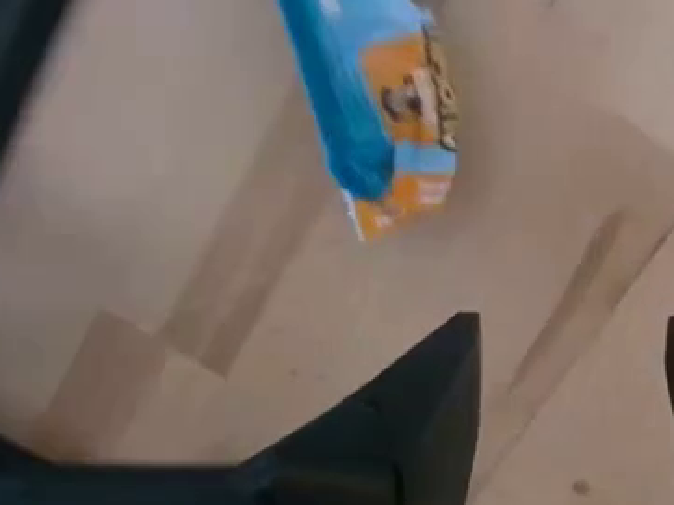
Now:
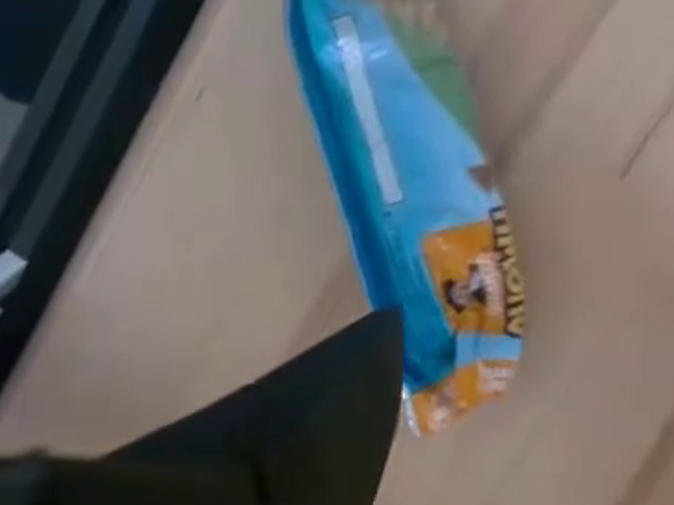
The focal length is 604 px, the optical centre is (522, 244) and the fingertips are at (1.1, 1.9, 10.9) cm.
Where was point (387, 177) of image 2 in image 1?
out of view
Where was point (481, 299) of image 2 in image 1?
[417, 108]
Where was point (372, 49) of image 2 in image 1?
out of view
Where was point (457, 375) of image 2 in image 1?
[397, 187]
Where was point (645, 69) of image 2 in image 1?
out of view
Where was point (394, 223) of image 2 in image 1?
[335, 36]
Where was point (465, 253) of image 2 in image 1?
[401, 65]
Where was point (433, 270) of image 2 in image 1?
[371, 80]
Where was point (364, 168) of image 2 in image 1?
out of view
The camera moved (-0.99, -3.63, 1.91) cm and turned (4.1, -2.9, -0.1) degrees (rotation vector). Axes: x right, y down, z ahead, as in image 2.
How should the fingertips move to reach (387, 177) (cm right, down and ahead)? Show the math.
Match in image 1: out of view, so can't triangulate
Depth ≈ 13.3 cm
Right of the camera = (x - centre x) × depth / focal length = (387 - 522) × 13.3 / 604 = -3.0 cm
Down from the camera = (y - centre y) × depth / focal length = (177 - 244) × 13.3 / 604 = -1.5 cm
From the fingertips = (right, down, depth) - fingertips = (-3.0, -1.5, 13.3) - (1.1, 1.9, 10.9) = (-4.1, -3.4, 2.4) cm
Between the fingers? no
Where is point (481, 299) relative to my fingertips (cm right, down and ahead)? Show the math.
Match in image 1: (417, 108)
Lens distortion: small
Without the rotation = (417, 108) rotated by (-4.1, 2.9, 0.1) degrees = (450, 153)
Shift in y = 153 - 299 = -146 px
Pixels from centre = 153 - 244 = -91 px
Depth = (focal length × move down - pixels from centre × move ahead) / shift = (604 × (-3.63) - (-91) × 1.91) / (-146) = (-2192.52 - (-173.81)) / (-146) = -2018.71 / (-146) = 13.8 cm
Right of the camera = (x - centre x) × depth / focal length = (481 - 522) × 13.8 / 604 = -0.9 cm
Down from the camera = (y - centre y) × depth / focal length = (299 - 244) × 13.8 / 604 = 1.3 cm
From the fingertips = (right, down, depth) - fingertips = (-0.9, 1.3, 13.8) - (1.1, 1.9, 10.9) = (-2.0, -0.6, 2.9) cm
Between the fingers? no
